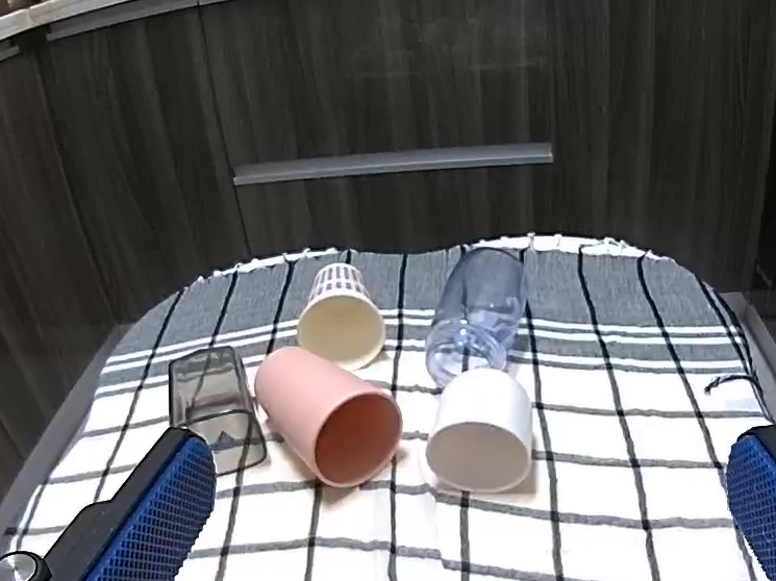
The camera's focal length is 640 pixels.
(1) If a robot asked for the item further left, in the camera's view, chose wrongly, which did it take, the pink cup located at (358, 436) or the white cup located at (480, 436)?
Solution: the white cup
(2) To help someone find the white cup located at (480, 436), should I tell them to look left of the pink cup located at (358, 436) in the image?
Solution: no
